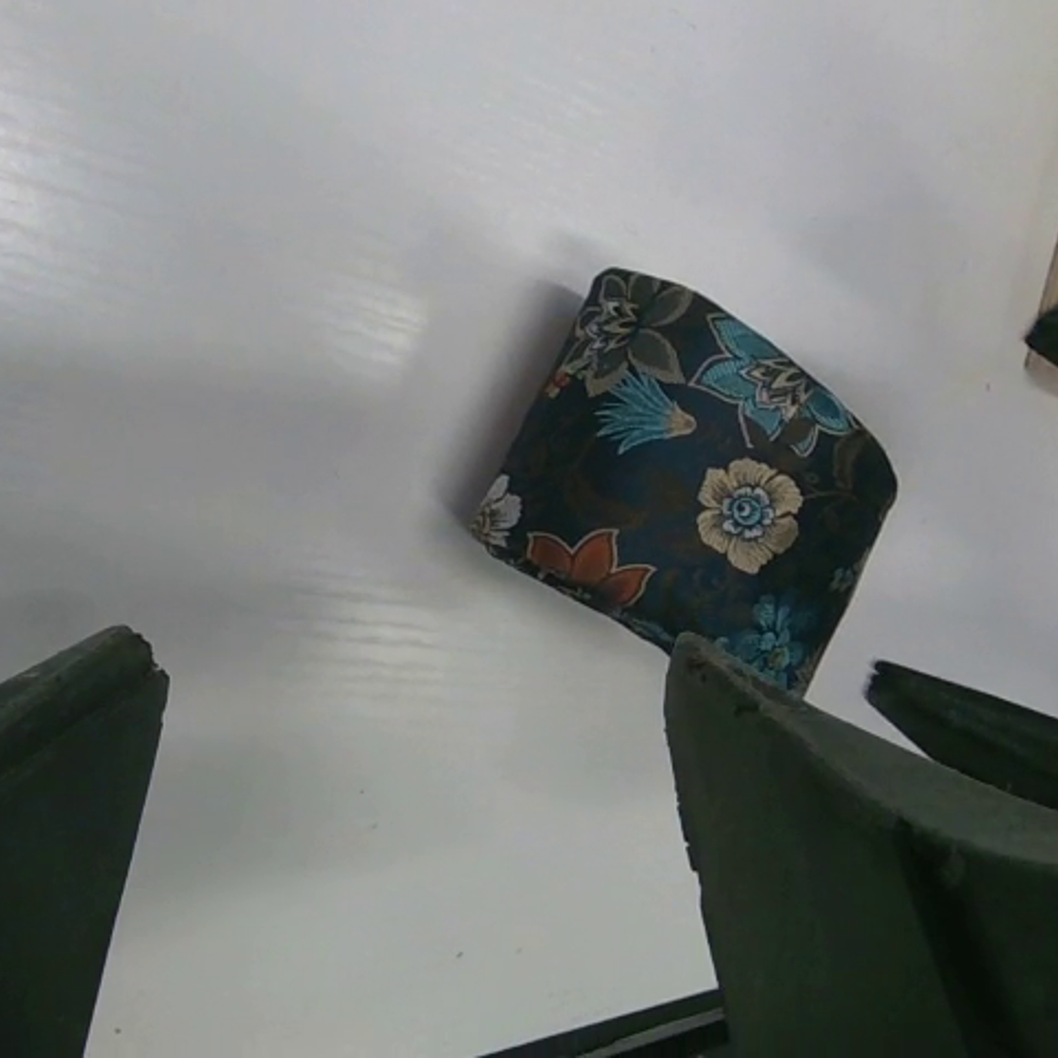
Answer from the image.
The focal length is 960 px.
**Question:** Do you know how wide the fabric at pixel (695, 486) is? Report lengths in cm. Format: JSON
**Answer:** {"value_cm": 8.7}

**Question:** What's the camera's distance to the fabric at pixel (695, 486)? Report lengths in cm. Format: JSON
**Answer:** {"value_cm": 20.4}

